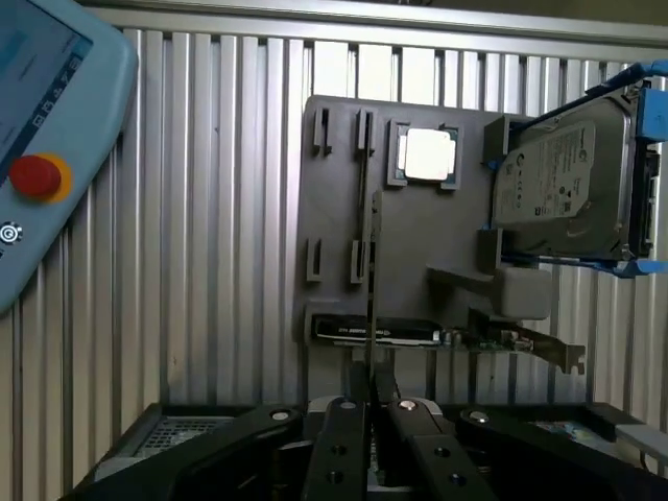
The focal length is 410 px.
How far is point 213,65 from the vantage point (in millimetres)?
354

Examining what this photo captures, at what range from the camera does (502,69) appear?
14.81 inches

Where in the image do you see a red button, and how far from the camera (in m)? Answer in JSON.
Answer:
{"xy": [40, 177], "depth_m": 0.285}

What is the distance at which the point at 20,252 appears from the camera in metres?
0.304

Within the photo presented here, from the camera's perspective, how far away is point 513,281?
22.7 cm

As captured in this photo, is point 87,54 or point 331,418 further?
point 87,54

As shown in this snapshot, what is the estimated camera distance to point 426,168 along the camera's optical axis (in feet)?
1.137

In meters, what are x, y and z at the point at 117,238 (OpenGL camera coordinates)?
(-0.185, 0.015, -0.350)

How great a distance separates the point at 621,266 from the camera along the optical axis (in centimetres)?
22.7

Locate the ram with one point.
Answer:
[374, 282]

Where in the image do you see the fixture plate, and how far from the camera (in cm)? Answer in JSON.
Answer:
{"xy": [418, 240], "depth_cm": 36.2}

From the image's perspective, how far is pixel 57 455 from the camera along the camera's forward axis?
0.344 metres

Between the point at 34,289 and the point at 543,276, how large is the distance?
385 mm

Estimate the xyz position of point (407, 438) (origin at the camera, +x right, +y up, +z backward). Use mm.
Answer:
(16, -40, -90)

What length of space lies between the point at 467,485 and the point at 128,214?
0.348 metres

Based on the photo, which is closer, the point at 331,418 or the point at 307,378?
the point at 331,418

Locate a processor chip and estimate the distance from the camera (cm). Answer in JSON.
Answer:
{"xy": [425, 154], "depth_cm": 34.6}

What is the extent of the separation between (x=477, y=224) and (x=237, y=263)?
0.706ft

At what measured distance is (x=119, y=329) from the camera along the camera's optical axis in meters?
0.348

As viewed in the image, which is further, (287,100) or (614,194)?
(287,100)

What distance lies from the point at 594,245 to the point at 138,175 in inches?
13.57

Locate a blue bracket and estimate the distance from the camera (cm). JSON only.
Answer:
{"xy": [653, 115], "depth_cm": 21.4}
